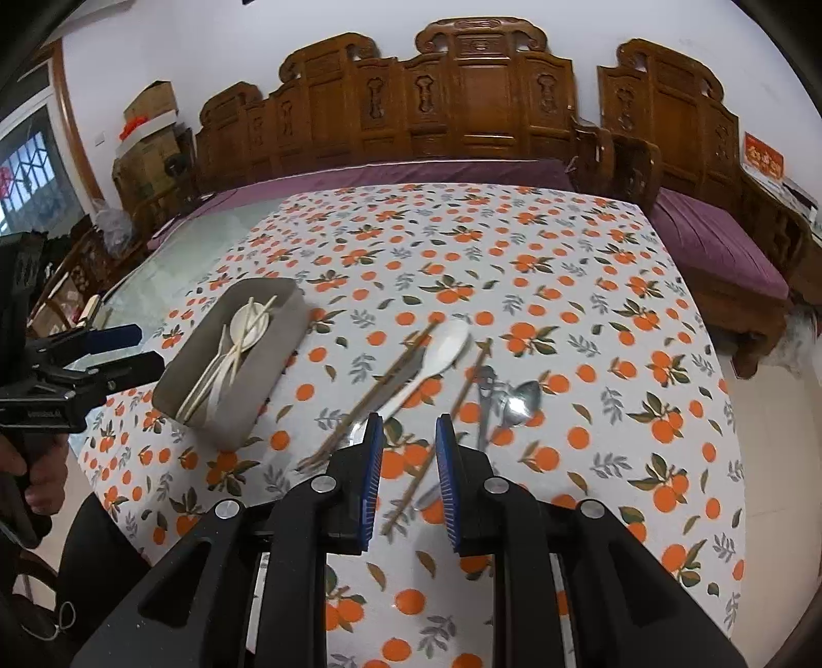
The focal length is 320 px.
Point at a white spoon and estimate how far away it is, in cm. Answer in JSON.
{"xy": [449, 339], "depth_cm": 30.7}
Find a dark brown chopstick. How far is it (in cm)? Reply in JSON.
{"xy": [315, 458], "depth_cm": 25.9}
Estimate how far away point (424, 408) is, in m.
0.278
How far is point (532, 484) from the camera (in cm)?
21.6
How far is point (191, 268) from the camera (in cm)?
59.5
